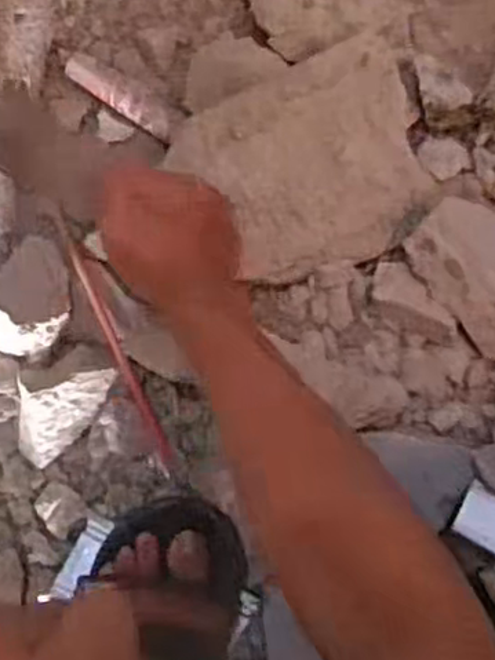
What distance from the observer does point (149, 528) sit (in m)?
0.611

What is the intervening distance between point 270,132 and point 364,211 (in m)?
0.090

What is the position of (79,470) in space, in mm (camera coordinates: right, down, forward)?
(-131, 108, 675)

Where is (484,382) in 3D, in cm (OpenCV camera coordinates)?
(17.8, 3.9, 65.1)

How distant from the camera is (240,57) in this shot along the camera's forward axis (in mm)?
638

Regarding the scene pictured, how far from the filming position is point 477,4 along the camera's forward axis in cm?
67.0

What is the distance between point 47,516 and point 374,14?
450mm

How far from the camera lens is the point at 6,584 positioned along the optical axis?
670 millimetres

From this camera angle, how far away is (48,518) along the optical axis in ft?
2.184

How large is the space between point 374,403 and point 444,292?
9.4cm

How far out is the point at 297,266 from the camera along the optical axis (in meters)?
0.633

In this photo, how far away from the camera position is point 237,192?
0.617 m

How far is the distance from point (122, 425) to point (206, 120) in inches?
9.27

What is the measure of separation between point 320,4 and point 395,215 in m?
0.168

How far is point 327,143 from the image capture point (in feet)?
2.047

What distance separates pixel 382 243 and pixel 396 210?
27 mm

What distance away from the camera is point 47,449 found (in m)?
0.662

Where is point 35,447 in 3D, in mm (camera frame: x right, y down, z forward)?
(-161, 88, 657)
